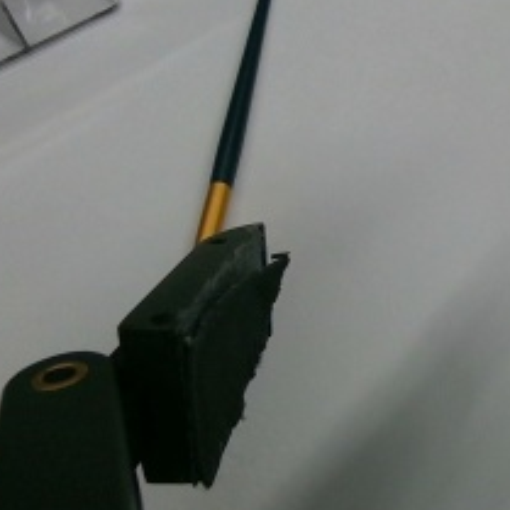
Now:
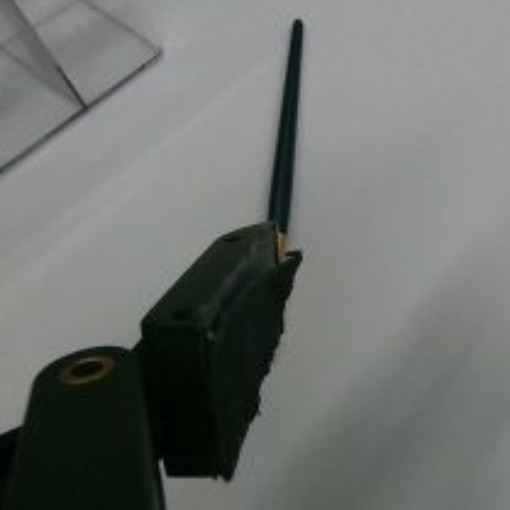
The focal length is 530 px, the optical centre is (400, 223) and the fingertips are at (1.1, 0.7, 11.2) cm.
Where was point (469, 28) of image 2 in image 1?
[442, 10]
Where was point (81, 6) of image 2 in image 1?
out of view
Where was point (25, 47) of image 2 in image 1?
out of view
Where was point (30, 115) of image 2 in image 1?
out of view
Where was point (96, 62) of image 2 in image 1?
[46, 7]
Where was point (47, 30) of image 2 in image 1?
out of view
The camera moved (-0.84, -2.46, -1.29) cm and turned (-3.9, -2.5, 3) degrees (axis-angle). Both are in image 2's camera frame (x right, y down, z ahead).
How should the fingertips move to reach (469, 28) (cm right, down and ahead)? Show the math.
In image 1: (442, 10)
Lens distortion: small
Corrected for the turn = (442, 10) rotated by (3.9, 2.5, -3) degrees = (454, -37)
Disparity in y = -37 - 28 = -65 px
Pixels from centre = -37 - 223 = -260 px
Depth = (focal length * move down - pixels from centre * move ahead) / disparity = (530 * (-2.46) - (-260) * (-1.29)) / (-65) = (-1303.8 - 335.4) / (-65) = -1639.2 / (-65) = 25.2 cm
Right of the camera = (x - centre x) * depth / focal length = (469 - 400) * 25.2 / 530 = 3.3 cm
Down from the camera = (y - centre y) * depth / focal length = (28 - 223) * 25.2 / 530 = -9.3 cm
Offset = (right, down, depth) - fingertips = (3.3, -9.3, 25.2) - (1.1, 0.7, 11.2) = (2.2, -10.0, 14.0) cm
Between the fingers? no
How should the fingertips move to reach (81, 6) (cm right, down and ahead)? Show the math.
In image 1: out of view, so can't triangulate
Depth ~ 18.8 cm
Right of the camera = (x - centre x) * depth / focal length = (81 - 400) * 18.8 / 530 = -11.3 cm
Down from the camera = (y - centre y) * depth / focal length = (6 - 223) * 18.8 / 530 = -7.7 cm
Offset = (right, down, depth) - fingertips = (-11.3, -7.7, 18.8) - (1.1, 0.7, 11.2) = (-12.4, -8.4, 7.6) cm
Between the fingers? no
